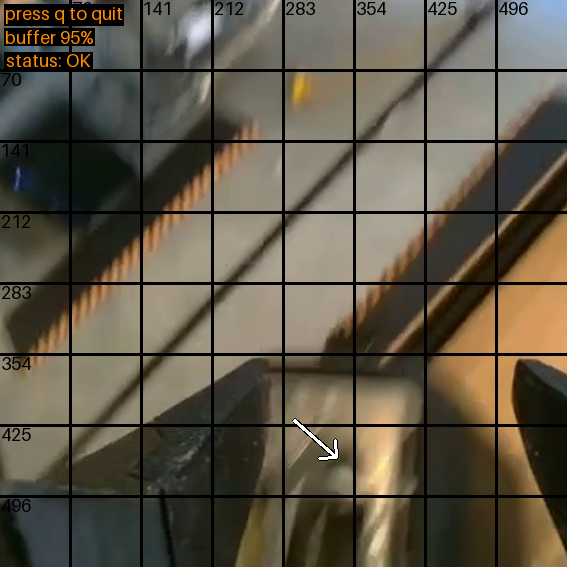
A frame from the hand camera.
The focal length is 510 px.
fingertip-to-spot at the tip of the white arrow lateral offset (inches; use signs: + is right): -0.5
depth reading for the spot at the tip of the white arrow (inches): 8.5
